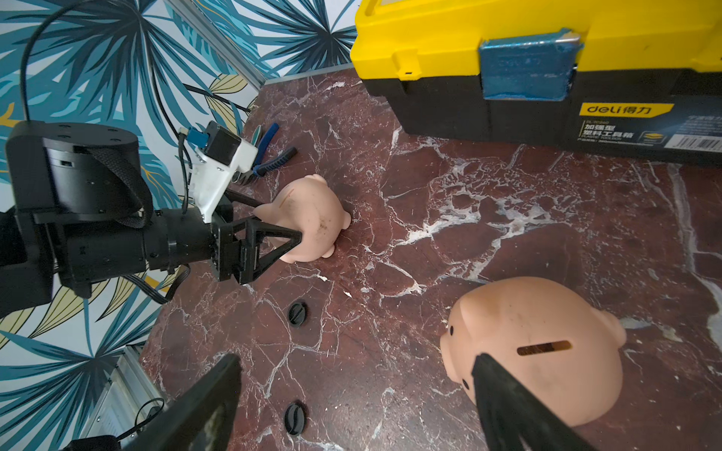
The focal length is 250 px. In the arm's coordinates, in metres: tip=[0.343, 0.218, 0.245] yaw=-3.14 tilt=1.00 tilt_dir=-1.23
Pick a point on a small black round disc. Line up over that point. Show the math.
Small black round disc: at (294, 418)
Where the gripper would land: (441, 361)
Offset right in the image ≈ -0.214 m
Offset up in the image ≈ -0.069 m
Image right, in the arm's axes = (cos(yaw), sin(yaw)) = (cos(-3.14), sin(-3.14)) = (-1.000, -0.002)
Image up, in the arm's axes = (-sin(yaw), cos(yaw)) = (0.002, -1.000)
Move = offset right * image right + offset up * image up = -0.214 * (-1.000, -0.002) + (-0.069) * (0.002, -1.000) = (0.214, 0.069) m
Target = tip + move = (0.343, 0.218) + (0.214, 0.069) = (0.557, 0.287) m
Length of the move = sqrt(0.214^2 + 0.069^2) = 0.225 m
Already lined up (within 0.02 m)? 0.225 >= 0.02, so no
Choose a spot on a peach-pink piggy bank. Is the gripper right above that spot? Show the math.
Peach-pink piggy bank: at (522, 320)
Where the gripper would land: (441, 361)
Offset right in the image ≈ 0.067 m
Offset up in the image ≈ 0.025 m
Image right, in the arm's axes = (cos(yaw), sin(yaw)) = (cos(-3.14), sin(-3.14)) = (-1.000, -0.002)
Image up, in the arm's axes = (-sin(yaw), cos(yaw)) = (0.002, -1.000)
Move = offset right * image right + offset up * image up = 0.067 * (-1.000, -0.002) + 0.025 * (0.002, -1.000) = (-0.067, -0.025) m
Target = tip + move = (0.343, 0.218) + (-0.067, -0.025) = (0.276, 0.193) m
Length of the move = sqrt((-0.067)^2 + (-0.025)^2) = 0.072 m
Lined up (within 0.02 m)? 0.072 >= 0.02, so no
